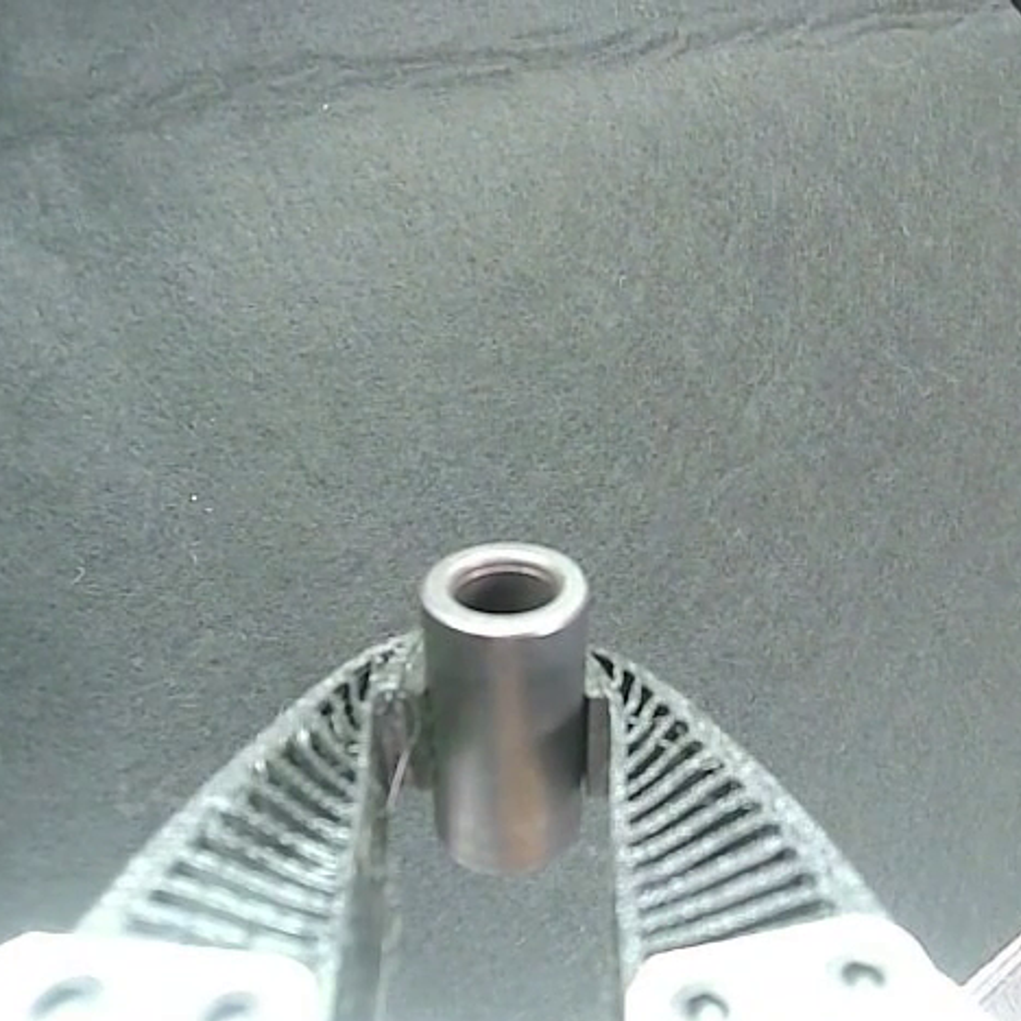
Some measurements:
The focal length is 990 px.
Operator: i need the depth for the dark grey cylindrical metal sleeve
[A] 4.5 in [B] 2.2 in [C] 9.4 in [D] 1.1 in
Robot: A
Operator: How wide is the dark grey cylindrical metal sleeve, for grasping purposes?
Robot: 0.7 in
Operator: Can u tell how long the dark grey cylindrical metal sleeve is
[A] 1.6 in [B] 3.1 in [C] 11.7 in [D] 6.1 in
Robot: A
